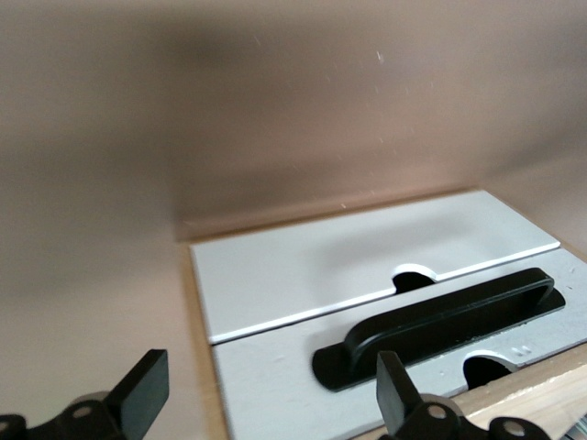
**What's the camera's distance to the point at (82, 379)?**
Approximately 14.7 in

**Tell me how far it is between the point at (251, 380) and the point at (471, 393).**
Approximately 5.2 in

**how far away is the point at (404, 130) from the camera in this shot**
Approximately 13.2 in

